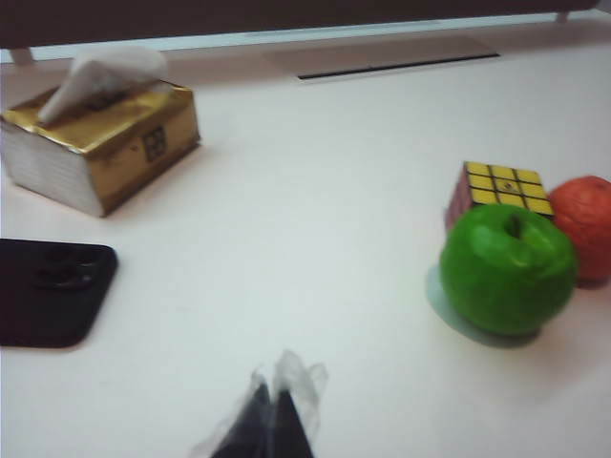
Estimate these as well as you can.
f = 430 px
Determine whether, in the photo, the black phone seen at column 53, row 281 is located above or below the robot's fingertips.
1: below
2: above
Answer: 2
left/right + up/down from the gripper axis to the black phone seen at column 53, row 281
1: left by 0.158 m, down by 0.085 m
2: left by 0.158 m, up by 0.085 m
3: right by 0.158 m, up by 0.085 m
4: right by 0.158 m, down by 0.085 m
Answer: 1
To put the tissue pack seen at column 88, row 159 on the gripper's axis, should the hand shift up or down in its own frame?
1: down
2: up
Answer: 1
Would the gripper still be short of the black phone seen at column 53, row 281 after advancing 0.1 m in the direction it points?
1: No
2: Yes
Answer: 2
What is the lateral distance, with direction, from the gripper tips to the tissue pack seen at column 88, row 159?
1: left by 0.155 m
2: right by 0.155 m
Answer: 1
